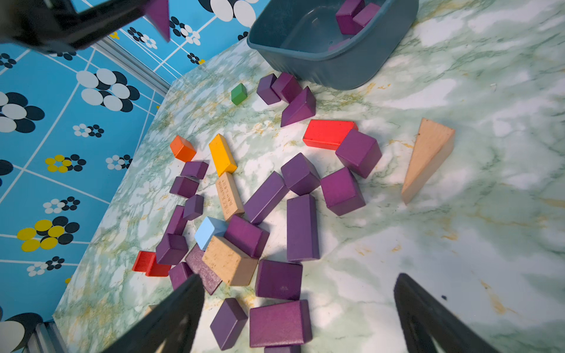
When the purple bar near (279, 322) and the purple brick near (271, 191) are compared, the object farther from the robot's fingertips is the purple brick.
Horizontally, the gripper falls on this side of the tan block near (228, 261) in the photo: right
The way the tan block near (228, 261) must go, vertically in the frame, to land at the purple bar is down.
